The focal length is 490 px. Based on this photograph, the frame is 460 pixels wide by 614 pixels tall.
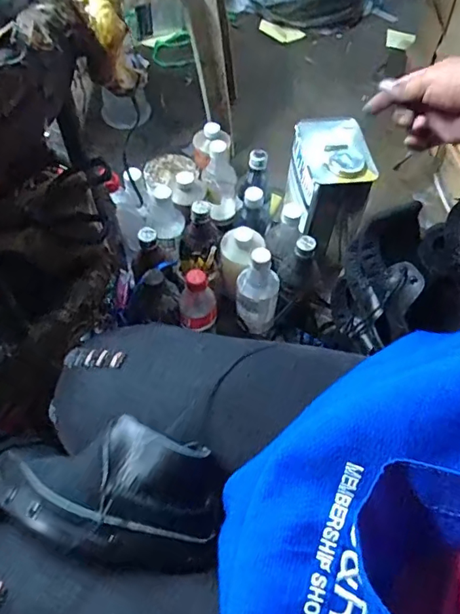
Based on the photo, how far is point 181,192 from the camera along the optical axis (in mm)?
851

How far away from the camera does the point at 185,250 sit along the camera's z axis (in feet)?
2.567

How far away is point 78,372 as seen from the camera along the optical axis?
0.363 meters

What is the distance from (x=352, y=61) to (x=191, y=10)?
0.668 metres

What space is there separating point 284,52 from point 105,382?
1.224 meters

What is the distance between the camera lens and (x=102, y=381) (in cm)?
35.6

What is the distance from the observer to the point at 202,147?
946 millimetres

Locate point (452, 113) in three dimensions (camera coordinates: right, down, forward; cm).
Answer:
(21.9, -19.0, 48.0)

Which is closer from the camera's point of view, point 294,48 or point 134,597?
point 134,597

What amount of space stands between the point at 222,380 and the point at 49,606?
16.8cm

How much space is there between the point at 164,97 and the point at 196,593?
1.129m

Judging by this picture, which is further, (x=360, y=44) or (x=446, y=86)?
(x=360, y=44)

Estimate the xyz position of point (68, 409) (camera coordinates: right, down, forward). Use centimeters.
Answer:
(-12.1, 7.7, 36.6)

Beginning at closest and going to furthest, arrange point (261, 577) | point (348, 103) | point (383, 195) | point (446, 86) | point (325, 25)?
point (261, 577) → point (446, 86) → point (383, 195) → point (348, 103) → point (325, 25)

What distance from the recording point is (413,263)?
0.634 m

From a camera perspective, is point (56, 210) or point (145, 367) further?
point (56, 210)

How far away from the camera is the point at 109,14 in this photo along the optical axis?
0.420 meters

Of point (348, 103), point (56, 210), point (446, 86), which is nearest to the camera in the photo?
point (446, 86)

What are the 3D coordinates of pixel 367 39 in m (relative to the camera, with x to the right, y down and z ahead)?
(0.399, -0.779, 1.423)

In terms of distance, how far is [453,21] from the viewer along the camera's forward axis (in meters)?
0.939

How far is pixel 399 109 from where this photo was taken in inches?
20.14

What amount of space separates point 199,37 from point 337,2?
0.705m

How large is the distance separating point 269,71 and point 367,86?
26.4 cm
